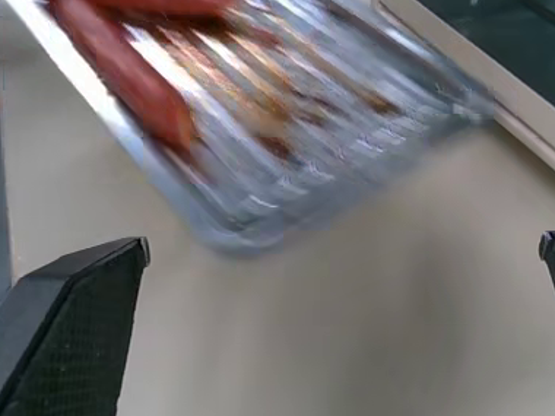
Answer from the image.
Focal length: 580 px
1. Estimate the real-world distance between the surface at (x=149, y=13) and the surface at (x=194, y=6). [inches]
0.8 in
2. What is the distance between the surface at (x=16, y=117) and the surface at (x=56, y=50), measured point to point? [inches]
3.1 in
3. The surface at (x=228, y=67) is how far from the camera? [inches]
9.8 in
